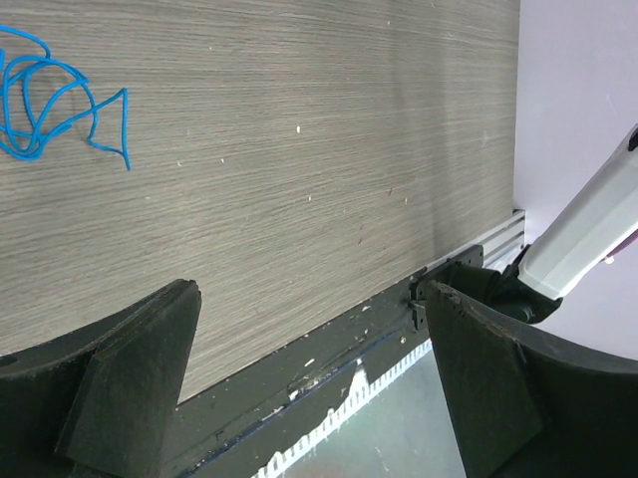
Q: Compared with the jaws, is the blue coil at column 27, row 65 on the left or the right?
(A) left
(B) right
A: (A)
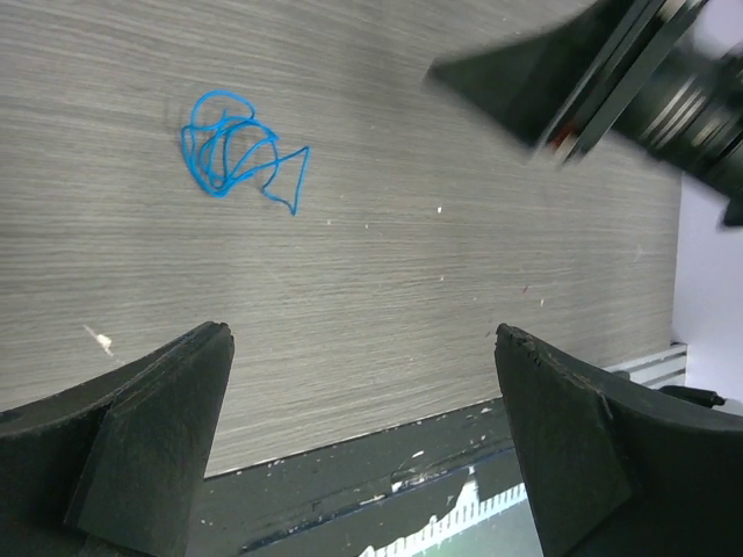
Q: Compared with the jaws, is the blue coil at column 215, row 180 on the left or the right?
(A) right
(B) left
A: (B)
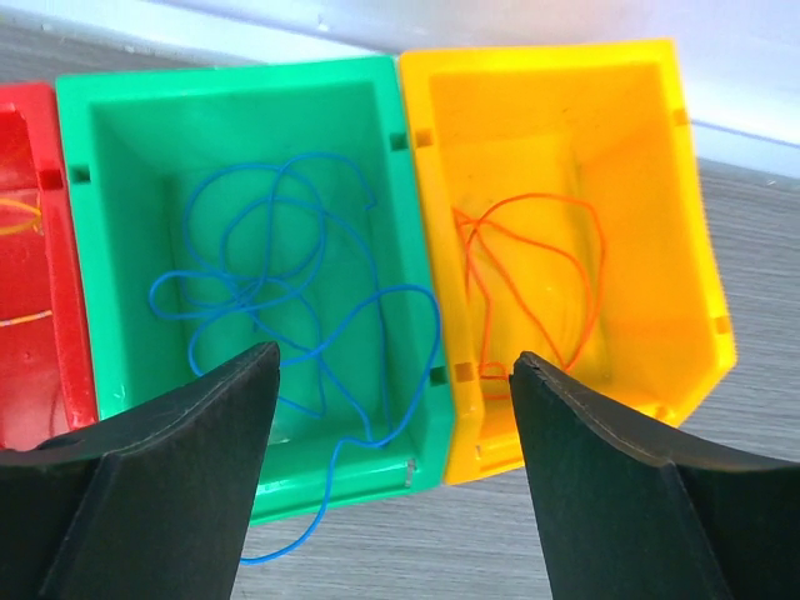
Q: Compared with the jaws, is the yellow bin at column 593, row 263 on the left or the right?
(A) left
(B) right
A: (B)
